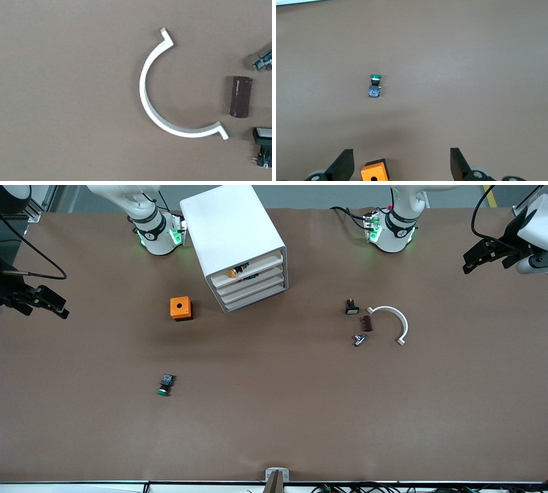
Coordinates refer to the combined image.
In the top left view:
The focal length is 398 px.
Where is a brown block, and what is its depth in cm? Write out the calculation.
Pixel: (242, 97)
Endpoints: (238, 118), (242, 77)
Size in the image = sqrt((242 - 238)^2 + (118 - 77)^2) = 41 px
Actual size: about 6.3 cm
Depth = focal length * actual size / size in the image = 398 * 6.3 / 41 = 61.2 cm
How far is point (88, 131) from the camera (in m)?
0.66
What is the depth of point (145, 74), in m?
0.62
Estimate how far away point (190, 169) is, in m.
0.66
